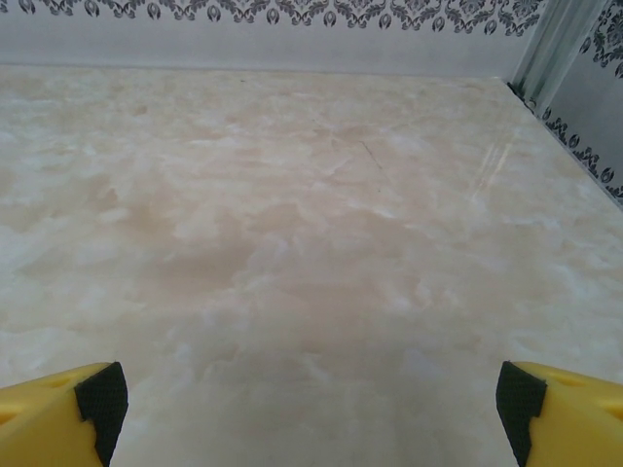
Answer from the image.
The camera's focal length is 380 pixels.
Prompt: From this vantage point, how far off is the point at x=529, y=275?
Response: approx. 0.231 m

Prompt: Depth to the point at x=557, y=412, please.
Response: approx. 0.073 m

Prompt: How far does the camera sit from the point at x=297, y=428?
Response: approx. 0.164 m

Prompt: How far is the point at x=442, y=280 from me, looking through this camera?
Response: approx. 0.225 m

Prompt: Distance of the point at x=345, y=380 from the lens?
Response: approx. 0.180 m

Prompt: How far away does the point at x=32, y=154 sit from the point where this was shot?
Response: approx. 0.280 m

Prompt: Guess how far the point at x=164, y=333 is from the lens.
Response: approx. 0.190 m

